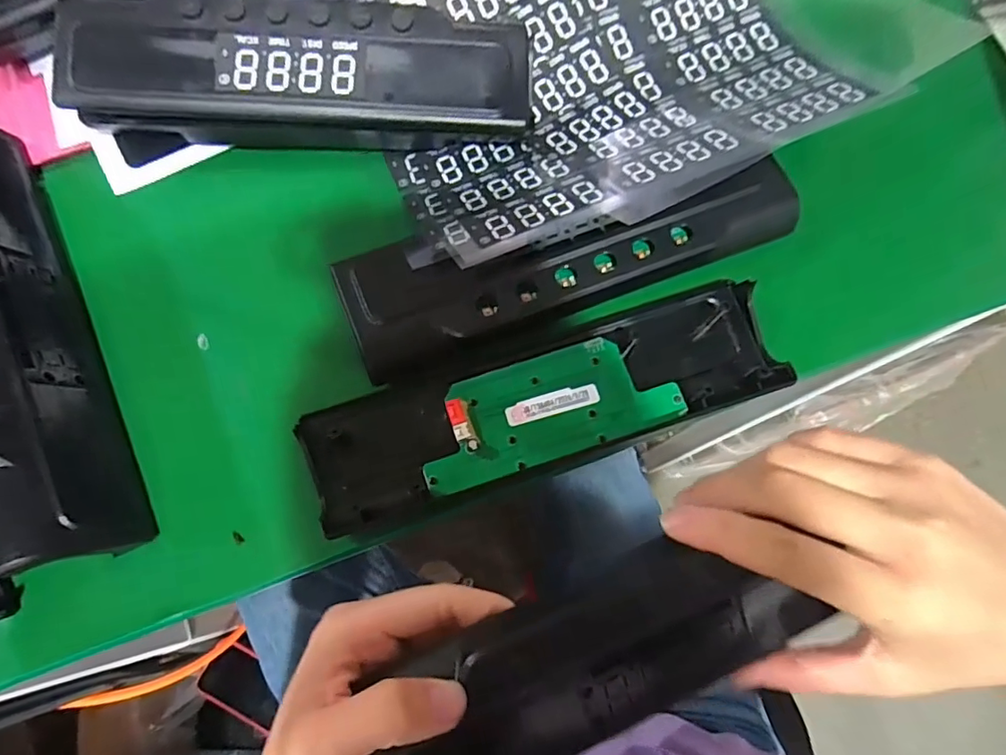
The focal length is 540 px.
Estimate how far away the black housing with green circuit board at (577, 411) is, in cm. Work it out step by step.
Opposite edges: (311, 481), (757, 326)
Real span ≈ 24.6 cm
Apparent span = √((757 - 311)² + (481 - 326)²) = 472 px
Distance from the camera = focal length × real span / apparent span = 540 × 24.6 / 472 = 28.1 cm
